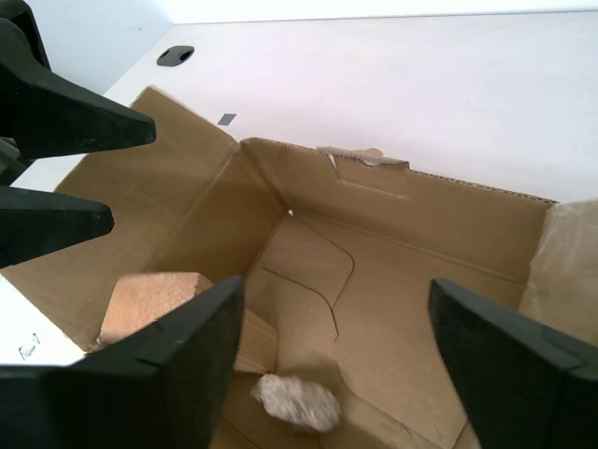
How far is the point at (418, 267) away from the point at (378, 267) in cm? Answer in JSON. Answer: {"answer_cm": 3}
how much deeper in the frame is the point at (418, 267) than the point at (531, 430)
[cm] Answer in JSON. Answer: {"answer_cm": 23}
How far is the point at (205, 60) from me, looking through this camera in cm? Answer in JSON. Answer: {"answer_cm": 65}
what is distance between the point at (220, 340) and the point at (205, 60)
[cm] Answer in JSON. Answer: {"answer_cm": 68}
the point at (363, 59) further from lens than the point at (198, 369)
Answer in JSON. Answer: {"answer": true}
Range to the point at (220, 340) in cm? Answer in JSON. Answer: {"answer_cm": 8}
